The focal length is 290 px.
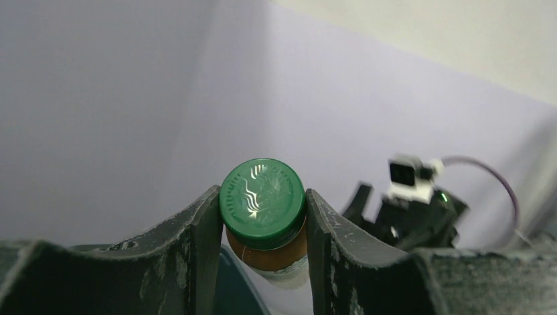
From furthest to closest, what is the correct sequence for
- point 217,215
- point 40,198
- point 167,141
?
point 167,141 → point 40,198 → point 217,215

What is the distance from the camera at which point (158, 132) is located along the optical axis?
0.908 metres

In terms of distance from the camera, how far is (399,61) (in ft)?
2.599

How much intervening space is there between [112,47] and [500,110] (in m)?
0.969

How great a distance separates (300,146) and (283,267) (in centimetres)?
74.8

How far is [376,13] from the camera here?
794 mm

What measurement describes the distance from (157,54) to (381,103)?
0.628 metres

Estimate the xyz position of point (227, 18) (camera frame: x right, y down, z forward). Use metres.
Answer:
(-0.155, -0.428, 0.887)

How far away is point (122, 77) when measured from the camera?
2.317ft

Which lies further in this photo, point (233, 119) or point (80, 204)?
point (233, 119)

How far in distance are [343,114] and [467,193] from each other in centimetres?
40.5

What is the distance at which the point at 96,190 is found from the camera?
780 mm

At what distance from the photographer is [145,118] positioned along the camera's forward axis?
83.2cm

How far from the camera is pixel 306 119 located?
2.841 ft

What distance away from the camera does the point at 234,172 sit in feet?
0.453

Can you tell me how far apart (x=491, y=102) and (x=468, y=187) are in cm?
23.2

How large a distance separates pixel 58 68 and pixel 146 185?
48.5 centimetres

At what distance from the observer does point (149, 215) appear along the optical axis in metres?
1.054

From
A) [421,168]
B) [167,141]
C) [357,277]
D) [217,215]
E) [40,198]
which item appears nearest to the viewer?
[357,277]

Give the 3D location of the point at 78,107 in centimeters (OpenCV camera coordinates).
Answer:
(-44.7, -11.2, 63.9)

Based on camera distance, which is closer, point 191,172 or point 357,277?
point 357,277

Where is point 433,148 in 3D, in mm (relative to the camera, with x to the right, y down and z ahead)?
(428, -26, 794)

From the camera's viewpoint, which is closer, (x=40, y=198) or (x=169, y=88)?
(x=40, y=198)
